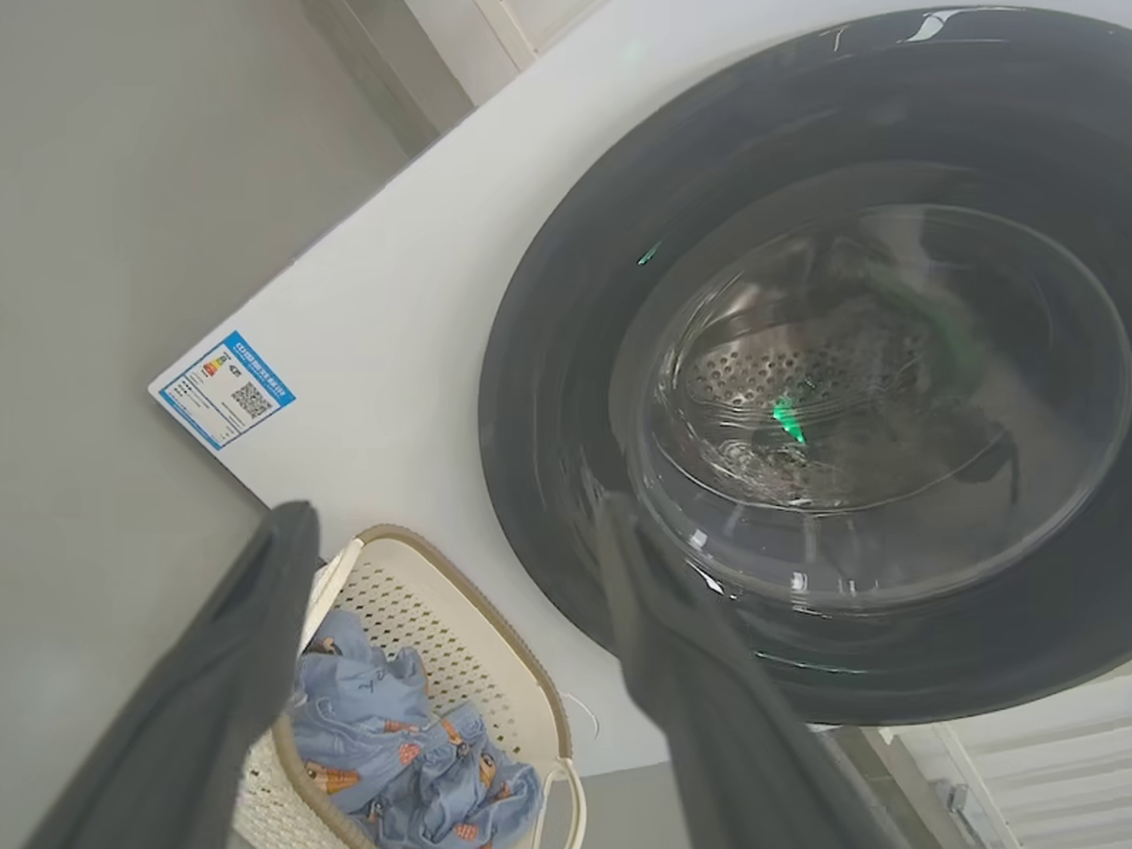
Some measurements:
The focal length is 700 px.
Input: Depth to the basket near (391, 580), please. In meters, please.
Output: The camera is 0.581 m from the basket near (391, 580).
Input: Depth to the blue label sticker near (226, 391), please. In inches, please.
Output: The blue label sticker near (226, 391) sits about 20.6 in away.
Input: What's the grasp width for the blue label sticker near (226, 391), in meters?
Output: 0.062 m, roughly.
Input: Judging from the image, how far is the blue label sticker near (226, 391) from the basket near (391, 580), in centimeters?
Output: About 20.3 cm.
